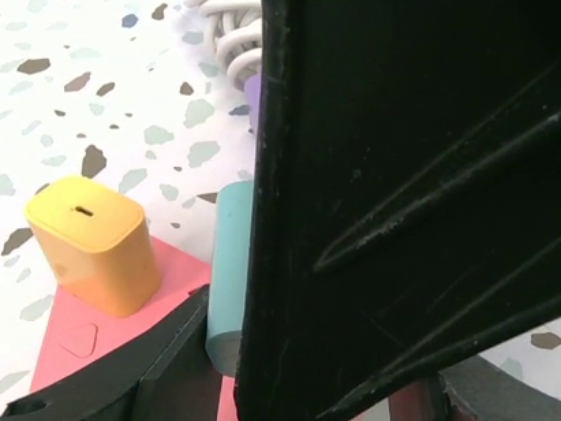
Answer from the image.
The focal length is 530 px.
Camera distance of the spot at pixel <315, 417>?
Options: 15 cm | 3 cm | 5 cm | 9 cm
9 cm
What is the distance between the camera and the spot at pixel <163, 310>?
Options: 3 cm | 12 cm | 6 cm | 22 cm
22 cm
How far does the camera sit from the spot at pixel <291, 105>?
Options: 27 cm | 13 cm | 7 cm | 53 cm
7 cm
Please estimate how far the spot at pixel <427, 78> lies from the spot at pixel <163, 310>.
Options: 8 cm | 26 cm | 18 cm | 12 cm
18 cm
Determine whether the spot at pixel <96, 93> or the spot at pixel <184, 224> is closer to the camera.
Options: the spot at pixel <184, 224> | the spot at pixel <96, 93>
the spot at pixel <184, 224>
Tell me how far into the scene the spot at pixel <408, 8> sits, measured from the camera.
Options: 11 cm | 6 cm
6 cm
How far into the scene is the spot at pixel <427, 78>, counting from the camera?
Options: 4 cm | 7 cm
7 cm
What's the as-the-crow-flies distance from the spot at pixel <96, 93> to the spot at pixel <315, 417>?
Options: 13 cm | 31 cm | 20 cm | 48 cm
31 cm
